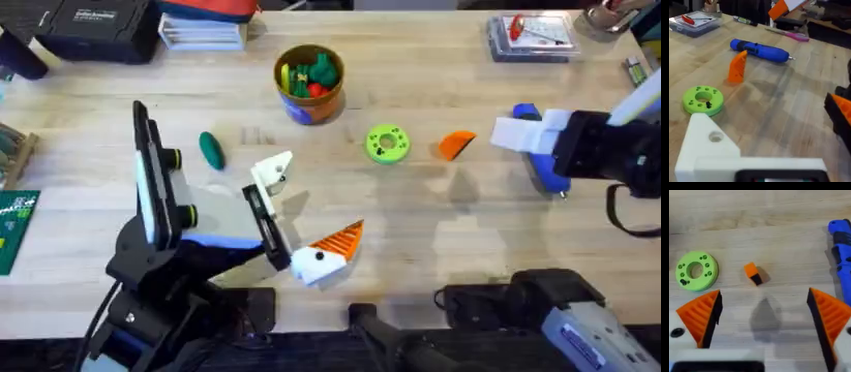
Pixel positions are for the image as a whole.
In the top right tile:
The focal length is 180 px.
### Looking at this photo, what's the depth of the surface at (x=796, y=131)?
about 40.0 cm

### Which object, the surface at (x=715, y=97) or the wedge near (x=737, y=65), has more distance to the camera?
the wedge near (x=737, y=65)

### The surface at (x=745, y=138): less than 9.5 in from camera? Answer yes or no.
no

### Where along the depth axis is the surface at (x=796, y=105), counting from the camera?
about 47.3 cm

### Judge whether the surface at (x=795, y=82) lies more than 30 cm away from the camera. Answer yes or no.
yes

